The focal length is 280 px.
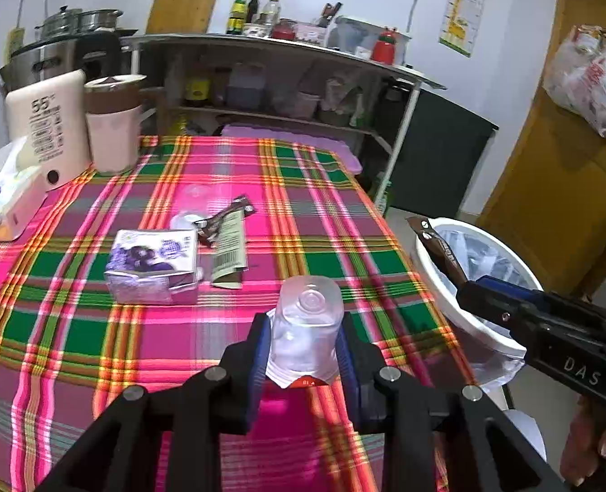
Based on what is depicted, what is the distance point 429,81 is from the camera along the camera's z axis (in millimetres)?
790

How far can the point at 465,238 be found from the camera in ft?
1.322

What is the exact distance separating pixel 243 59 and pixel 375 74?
62.0 cm

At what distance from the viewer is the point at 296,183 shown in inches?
15.13

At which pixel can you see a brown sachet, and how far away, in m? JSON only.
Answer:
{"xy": [226, 217], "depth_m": 0.267}

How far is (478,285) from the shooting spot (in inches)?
5.52

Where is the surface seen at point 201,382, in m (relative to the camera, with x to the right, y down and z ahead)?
(-0.030, 0.040, 0.070)

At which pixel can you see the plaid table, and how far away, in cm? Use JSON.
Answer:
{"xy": [79, 345], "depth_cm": 14.5}

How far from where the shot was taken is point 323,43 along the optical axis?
39.83 inches

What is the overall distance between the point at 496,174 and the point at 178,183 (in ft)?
5.631

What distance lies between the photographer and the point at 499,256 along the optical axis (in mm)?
383

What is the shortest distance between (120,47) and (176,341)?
1.387ft

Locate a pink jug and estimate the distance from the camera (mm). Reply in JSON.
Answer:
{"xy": [112, 123], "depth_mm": 272}

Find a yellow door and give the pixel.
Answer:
[576,141]

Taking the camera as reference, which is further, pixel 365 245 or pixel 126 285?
pixel 365 245

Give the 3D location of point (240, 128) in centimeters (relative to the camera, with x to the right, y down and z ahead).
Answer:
(-26.3, -49.1, 107.3)

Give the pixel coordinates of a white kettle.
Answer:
[49,127]

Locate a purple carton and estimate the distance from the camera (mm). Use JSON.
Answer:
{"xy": [151, 265], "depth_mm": 180}

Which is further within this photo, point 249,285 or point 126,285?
point 249,285

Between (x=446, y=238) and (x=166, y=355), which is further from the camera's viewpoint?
(x=446, y=238)

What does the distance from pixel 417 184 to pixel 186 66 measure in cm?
127.3

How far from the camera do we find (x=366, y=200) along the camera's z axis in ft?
1.281

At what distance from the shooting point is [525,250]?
112.5 centimetres
